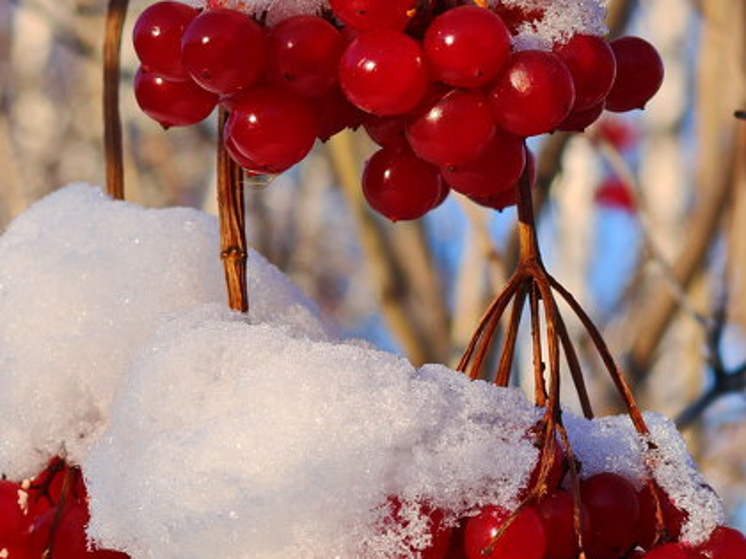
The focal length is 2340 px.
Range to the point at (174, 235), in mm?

Approximately 265 mm.

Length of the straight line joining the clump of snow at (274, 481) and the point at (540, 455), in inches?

Approximately 1 in.

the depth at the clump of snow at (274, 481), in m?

Approximately 0.22 m.

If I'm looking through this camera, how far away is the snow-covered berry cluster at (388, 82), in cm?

Approximately 22 cm.

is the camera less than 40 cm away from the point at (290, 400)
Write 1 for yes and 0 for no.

1

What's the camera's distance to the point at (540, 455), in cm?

Approximately 22 cm.

